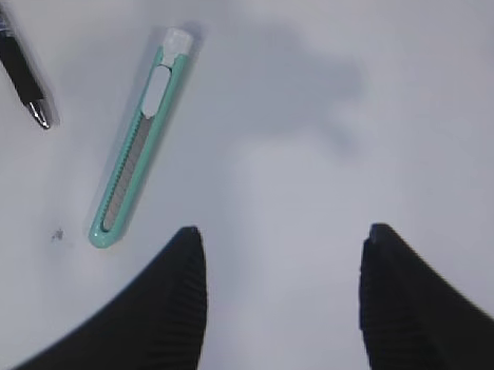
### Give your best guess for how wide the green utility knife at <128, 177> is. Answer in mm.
17 millimetres

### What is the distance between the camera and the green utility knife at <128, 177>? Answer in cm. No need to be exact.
29 centimetres

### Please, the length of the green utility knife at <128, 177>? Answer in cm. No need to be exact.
13 centimetres

